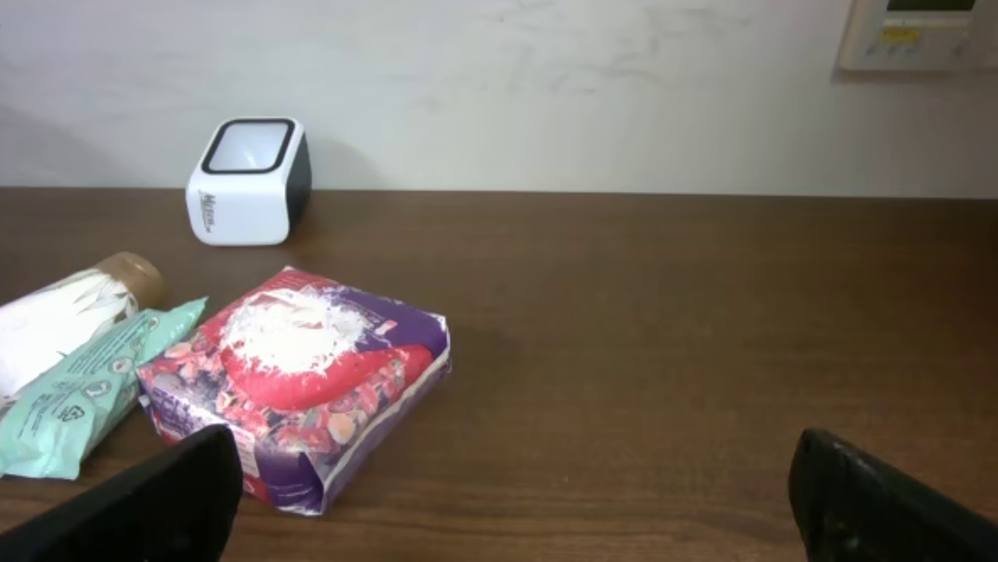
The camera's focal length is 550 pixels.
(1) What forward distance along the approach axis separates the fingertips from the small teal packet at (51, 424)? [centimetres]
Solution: For the fingertips to be even with the small teal packet, the arm must advance 14.2cm.
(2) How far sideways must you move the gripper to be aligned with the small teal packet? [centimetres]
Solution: The arm's lateral step to align the jaws with the small teal packet is 23.5cm to the left.
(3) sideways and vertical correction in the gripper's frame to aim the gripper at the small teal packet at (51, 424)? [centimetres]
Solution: To center the small teal packet at (51, 424) on the tool axis, the gripper moves 23.5cm to the left and 12.2cm down.
